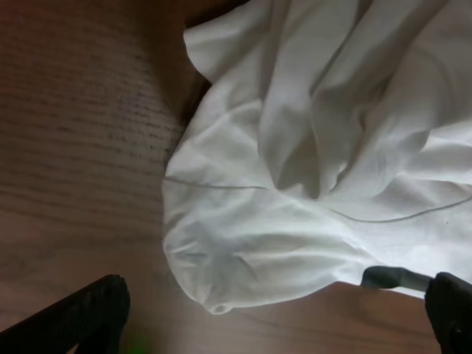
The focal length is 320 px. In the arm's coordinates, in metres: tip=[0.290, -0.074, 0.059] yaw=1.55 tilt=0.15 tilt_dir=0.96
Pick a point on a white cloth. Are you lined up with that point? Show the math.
White cloth: at (384, 148)
Spot straight below the gripper: (264, 214)
Gap right in the image ≈ 0.028 m
Gap up in the image ≈ 0.044 m
Image right, in the arm's axes = (cos(yaw), sin(yaw)) = (cos(1.55), sin(1.55)) = (0.021, 1.000)
Image up, in the arm's axes = (-sin(yaw), cos(yaw)) = (-1.000, 0.021)
Move = gap right × image right + gap up × image up = 0.028 × (0.021, 1.000) + 0.044 × (-1.000, 0.021) = (-0.043, 0.029) m
Target = tip + move = (0.290, -0.074) + (-0.043, 0.029) = (0.247, -0.045) m
Length of the move = √((-0.043)² + 0.029²) = 0.052 m
Lined up (within 0.02 m)? 0.052 ≥ 0.02, so no
